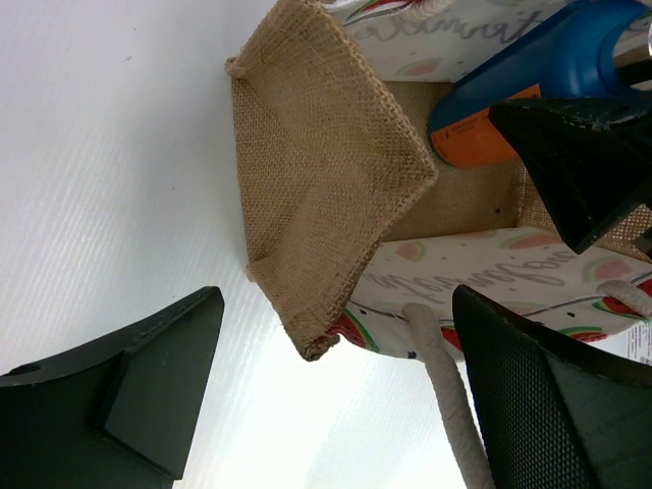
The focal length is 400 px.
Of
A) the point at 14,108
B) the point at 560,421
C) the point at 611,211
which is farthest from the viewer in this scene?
the point at 14,108

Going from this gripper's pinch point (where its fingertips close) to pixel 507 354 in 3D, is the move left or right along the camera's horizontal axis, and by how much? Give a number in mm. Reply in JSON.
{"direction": "right", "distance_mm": 44}

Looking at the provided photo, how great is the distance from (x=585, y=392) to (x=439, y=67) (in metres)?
0.22

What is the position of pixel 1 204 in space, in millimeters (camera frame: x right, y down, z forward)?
(-185, -23, 220)

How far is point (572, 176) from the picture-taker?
0.509 feet

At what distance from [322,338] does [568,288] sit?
0.472 ft

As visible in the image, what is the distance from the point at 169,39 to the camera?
0.23 metres

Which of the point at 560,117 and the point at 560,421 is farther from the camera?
the point at 560,117

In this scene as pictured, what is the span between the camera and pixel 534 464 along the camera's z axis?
8.8cm

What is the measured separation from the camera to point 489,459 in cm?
11.4

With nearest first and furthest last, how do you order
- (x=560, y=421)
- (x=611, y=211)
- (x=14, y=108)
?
(x=560, y=421)
(x=611, y=211)
(x=14, y=108)

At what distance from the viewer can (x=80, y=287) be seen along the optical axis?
0.24 m

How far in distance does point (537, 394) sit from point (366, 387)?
22.9 centimetres

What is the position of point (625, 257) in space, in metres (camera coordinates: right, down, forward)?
(0.165, 0.007, 0.221)

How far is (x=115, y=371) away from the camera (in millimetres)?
79

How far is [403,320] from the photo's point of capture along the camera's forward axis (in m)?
0.16

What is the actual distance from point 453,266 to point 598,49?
0.422ft

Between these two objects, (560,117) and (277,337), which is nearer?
(560,117)

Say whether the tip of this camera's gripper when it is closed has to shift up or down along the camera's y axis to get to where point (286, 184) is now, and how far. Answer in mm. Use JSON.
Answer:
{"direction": "up", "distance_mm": 53}

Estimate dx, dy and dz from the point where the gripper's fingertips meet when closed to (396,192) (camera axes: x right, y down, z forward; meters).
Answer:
(0.020, -0.036, -0.022)

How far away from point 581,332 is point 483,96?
13.5 centimetres

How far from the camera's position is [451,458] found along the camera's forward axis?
33.5 cm

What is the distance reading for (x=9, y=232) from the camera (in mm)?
223

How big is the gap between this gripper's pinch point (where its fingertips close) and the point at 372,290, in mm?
49

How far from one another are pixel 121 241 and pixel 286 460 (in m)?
0.19

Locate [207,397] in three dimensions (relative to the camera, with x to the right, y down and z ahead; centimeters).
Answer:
(-8.4, 10.3, 26.7)
